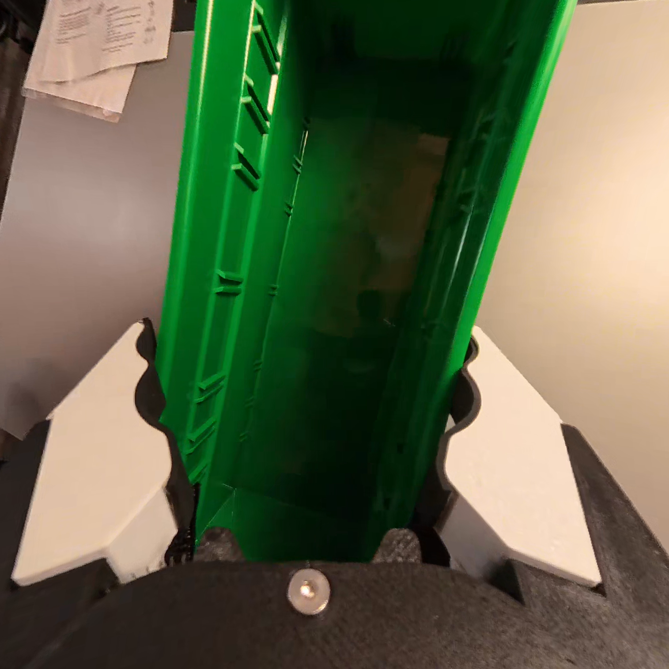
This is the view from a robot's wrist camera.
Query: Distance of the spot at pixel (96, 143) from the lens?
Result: 46.0 cm or so.
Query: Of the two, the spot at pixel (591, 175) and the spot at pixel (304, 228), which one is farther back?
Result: The spot at pixel (591, 175).
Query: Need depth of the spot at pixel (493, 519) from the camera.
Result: Roughly 6.5 cm from the viewpoint.
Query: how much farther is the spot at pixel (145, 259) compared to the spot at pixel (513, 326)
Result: By about 12.1 cm.
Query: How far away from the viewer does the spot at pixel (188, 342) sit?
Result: About 13.4 cm.
